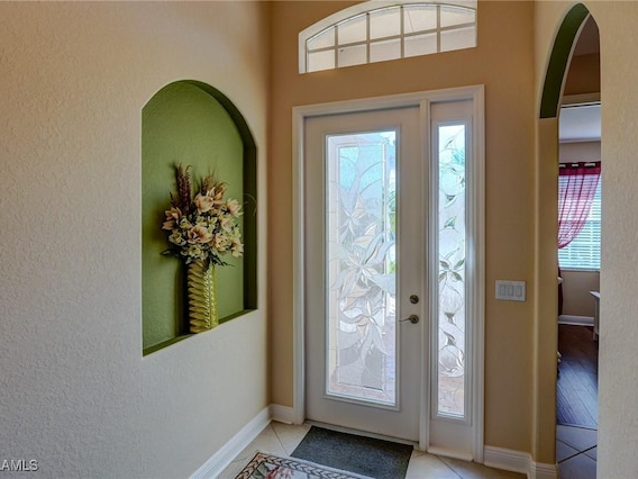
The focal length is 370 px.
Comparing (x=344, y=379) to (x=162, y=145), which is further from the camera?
(x=344, y=379)

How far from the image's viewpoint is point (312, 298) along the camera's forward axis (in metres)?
2.66

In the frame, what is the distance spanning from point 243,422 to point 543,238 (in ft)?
7.09

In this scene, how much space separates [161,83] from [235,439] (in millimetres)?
2091

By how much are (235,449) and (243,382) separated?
39cm

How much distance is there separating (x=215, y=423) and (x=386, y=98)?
7.41 feet

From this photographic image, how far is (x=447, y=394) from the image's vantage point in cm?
236

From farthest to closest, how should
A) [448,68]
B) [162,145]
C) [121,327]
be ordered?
[448,68], [162,145], [121,327]

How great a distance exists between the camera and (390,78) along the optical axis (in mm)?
2380

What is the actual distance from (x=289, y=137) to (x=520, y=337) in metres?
1.98

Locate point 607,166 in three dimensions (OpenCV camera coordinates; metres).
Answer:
(0.73, -0.18, 0.92)

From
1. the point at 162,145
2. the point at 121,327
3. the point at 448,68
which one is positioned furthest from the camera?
the point at 448,68

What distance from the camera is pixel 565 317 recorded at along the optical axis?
228 inches

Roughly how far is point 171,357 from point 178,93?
1.38 meters

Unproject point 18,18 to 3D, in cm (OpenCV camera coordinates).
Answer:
(-96, -70, 117)

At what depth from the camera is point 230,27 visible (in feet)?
7.34

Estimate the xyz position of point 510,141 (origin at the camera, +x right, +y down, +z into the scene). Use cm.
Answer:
(113, -58, 215)

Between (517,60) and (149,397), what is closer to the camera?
(149,397)

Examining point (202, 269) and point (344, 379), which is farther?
point (344, 379)

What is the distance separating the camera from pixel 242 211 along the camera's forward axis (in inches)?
95.7

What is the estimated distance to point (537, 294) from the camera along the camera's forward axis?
206cm

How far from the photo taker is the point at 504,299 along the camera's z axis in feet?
7.16

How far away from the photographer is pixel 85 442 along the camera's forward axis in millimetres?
1398
